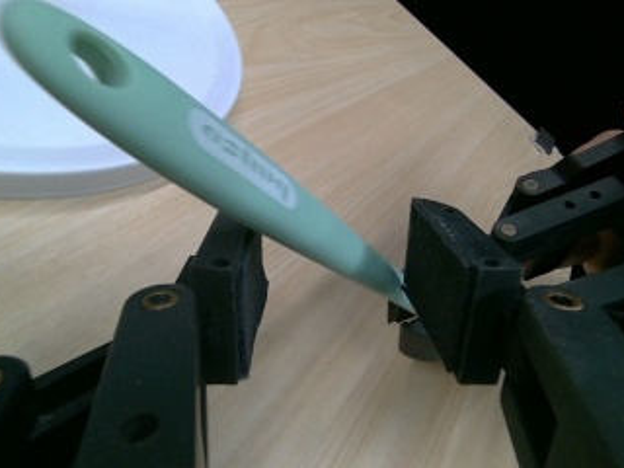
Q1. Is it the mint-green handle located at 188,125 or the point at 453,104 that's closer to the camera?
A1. The mint-green handle located at 188,125

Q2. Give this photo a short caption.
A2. Robot gripper by a green-handled utensil

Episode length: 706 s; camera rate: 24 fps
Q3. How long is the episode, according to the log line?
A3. The log line gives the episode length as 706 s.

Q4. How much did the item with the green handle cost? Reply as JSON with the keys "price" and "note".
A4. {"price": null, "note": "The photo doesn't show what it cost, so I can't tell."}

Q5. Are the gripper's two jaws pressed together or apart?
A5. The two jaws are apart, with a wide gap between them.

